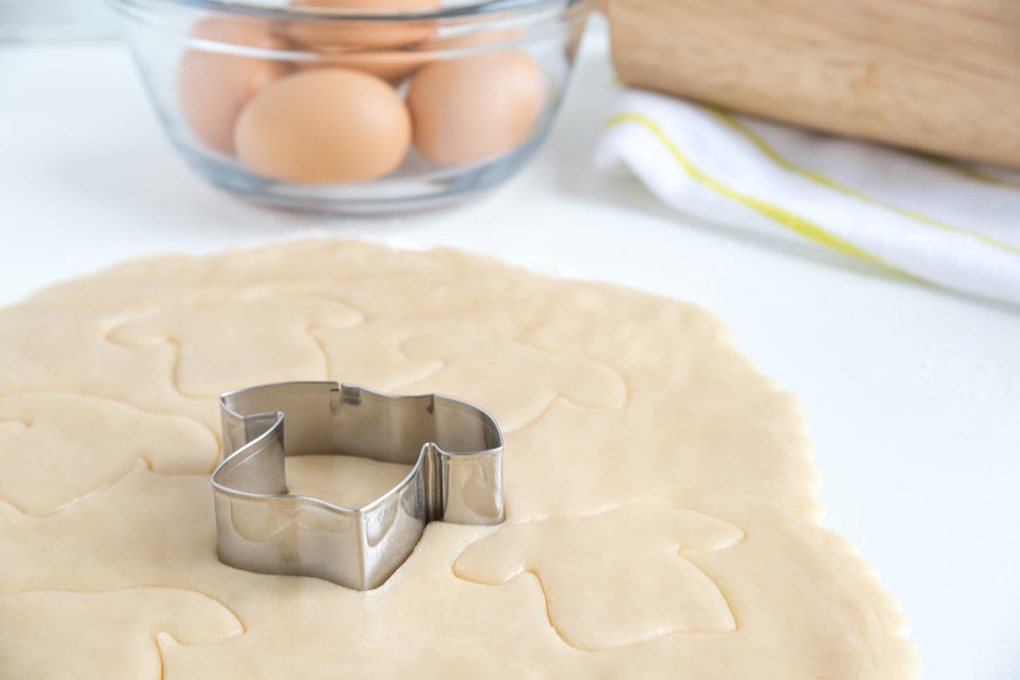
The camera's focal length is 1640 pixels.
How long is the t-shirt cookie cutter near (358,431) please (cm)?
6.9
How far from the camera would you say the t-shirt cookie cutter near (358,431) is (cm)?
41.8
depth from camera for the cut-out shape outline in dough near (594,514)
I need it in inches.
15.6
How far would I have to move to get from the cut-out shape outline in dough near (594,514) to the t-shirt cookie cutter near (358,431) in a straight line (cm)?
6.5
